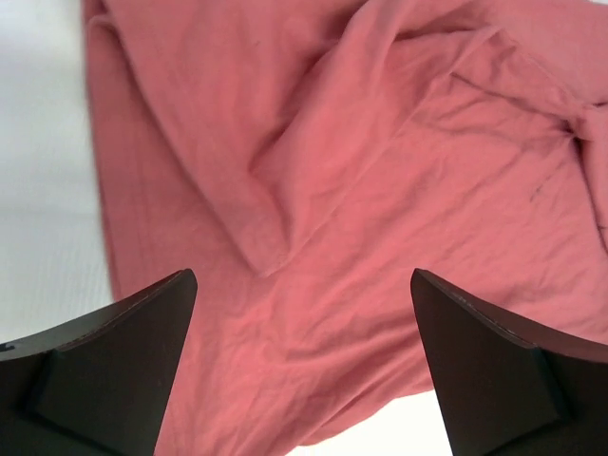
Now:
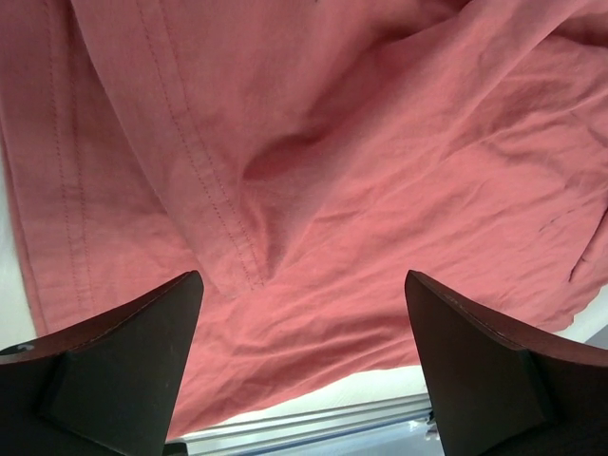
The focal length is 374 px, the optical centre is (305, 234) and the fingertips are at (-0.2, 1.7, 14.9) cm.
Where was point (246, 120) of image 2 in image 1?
[239, 125]
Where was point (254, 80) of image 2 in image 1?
[237, 99]
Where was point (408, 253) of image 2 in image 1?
[410, 234]
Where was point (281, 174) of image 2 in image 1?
[271, 155]
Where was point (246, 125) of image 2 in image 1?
[240, 128]
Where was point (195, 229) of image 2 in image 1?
[223, 206]
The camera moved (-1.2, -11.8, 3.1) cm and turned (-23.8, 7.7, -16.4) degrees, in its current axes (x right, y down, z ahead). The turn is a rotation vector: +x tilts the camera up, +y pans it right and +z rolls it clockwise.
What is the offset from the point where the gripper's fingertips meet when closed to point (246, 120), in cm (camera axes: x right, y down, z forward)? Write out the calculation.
Same point in image 1: (239, 125)
Lens distortion: small
Corrected for the turn = (239, 125) rotated by (23.8, -7.7, 16.4) degrees = (231, -116)
Parallax in y = -116 − 120 = -236 px
Pixels from centre = -116 − 234 = -350 px
Depth = (focal length × move down − pixels from centre × move ahead) ÷ parallax = (374 × (-11.8) − (-350) × 3.1) ÷ (-236) = (-4413.2 − (-1085)) ÷ (-236) = -3328.2 ÷ (-236) = 14.1 cm
Right of the camera = (x − centre x) × depth ÷ focal length = (246 − 305) × 14.1 ÷ 374 = -2.2 cm
Down from the camera = (y − centre y) × depth ÷ focal length = (120 − 234) × 14.1 ÷ 374 = -4.3 cm
From the fingertips = (right, down, depth) − fingertips = (-2.2, -4.3, 14.1) − (-0.2, 1.7, 14.9) = (-2.0, -6.0, -0.8) cm
Between the fingers? no
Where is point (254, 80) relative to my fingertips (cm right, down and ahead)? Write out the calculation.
Same point in image 1: (237, 99)
Lens distortion: small
Corrected for the turn = (237, 99) rotated by (23.8, -7.7, 16.4) degrees = (237, -160)
Parallax in y = -160 − 80 = -240 px
Pixels from centre = -160 − 234 = -394 px
Depth = (focal length × move down − pixels from centre × move ahead) ÷ parallax = (374 × (-11.8) − (-394) × 3.1) ÷ (-240) = (-4413.2 − (-1221.4)) ÷ (-240) = -3191.8 ÷ (-240) = 13.3 cm
Right of the camera = (x − centre x) × depth ÷ focal length = (254 − 305) × 13.3 ÷ 374 = -1.8 cm
Down from the camera = (y − centre y) × depth ÷ focal length = (80 − 234) × 13.3 ÷ 374 = -5.5 cm
From the fingertips = (right, down, depth) − fingertips = (-1.8, -5.5, 13.3) − (-0.2, 1.7, 14.9) = (-1.6, -7.2, -1.6) cm
Between the fingers? no
